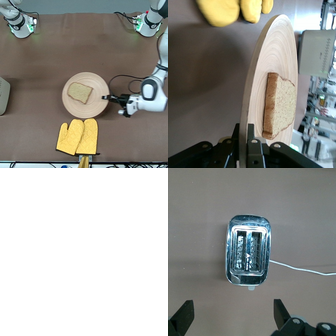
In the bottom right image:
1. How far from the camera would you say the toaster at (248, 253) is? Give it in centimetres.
47.7
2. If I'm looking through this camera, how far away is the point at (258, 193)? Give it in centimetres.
64.2
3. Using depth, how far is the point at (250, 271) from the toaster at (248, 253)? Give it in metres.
0.064
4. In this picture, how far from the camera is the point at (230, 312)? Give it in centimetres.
66.9
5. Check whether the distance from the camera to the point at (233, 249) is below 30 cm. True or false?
False
